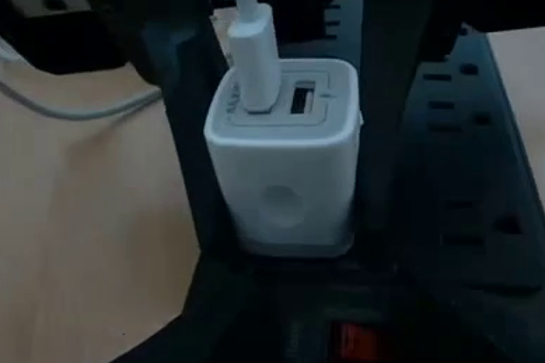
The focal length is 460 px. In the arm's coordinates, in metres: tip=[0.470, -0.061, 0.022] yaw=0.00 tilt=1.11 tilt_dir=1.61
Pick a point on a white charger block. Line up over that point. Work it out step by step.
White charger block: at (282, 152)
Going straight down, the gripper lands at: (330, 284)
Offset right in the image ~ -0.010 m
Offset up in the image ~ 0.005 m
Image right, in the arm's axes = (cos(yaw), sin(yaw)) = (cos(0.00), sin(0.00)) = (1.000, 0.000)
Image up, in the arm's axes = (-sin(yaw), cos(yaw)) = (0.000, 1.000)
Move = offset right * image right + offset up * image up = -0.010 * (1.000, 0.000) + 0.005 * (0.000, 1.000) = (-0.010, 0.005) m
Target = tip + move = (0.470, -0.061) + (-0.010, 0.005) = (0.460, -0.056) m
Distance to move = sqrt((-0.010)**2 + 0.005**2) = 0.011 m
Already lined up (within 0.02 m)? 0.011 < 0.02, so yes
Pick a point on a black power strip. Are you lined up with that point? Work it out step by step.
Black power strip: at (471, 164)
Going straight down, the gripper lands at: (330, 284)
Offset right in the image ~ 0.042 m
Offset up in the image ~ 0.036 m
Image right, in the arm's axes = (cos(yaw), sin(yaw)) = (cos(0.00), sin(0.00)) = (1.000, 0.000)
Image up, in the arm's axes = (-sin(yaw), cos(yaw)) = (0.000, 1.000)
Move = offset right * image right + offset up * image up = 0.042 * (1.000, 0.000) + 0.036 * (0.000, 1.000) = (0.042, 0.036) m
Target = tip + move = (0.470, -0.061) + (0.042, 0.036) = (0.512, -0.025) m
Distance to move = sqrt(0.042**2 + 0.036**2) = 0.055 m
Lined up (within 0.02 m)? 0.055 >= 0.02, so no
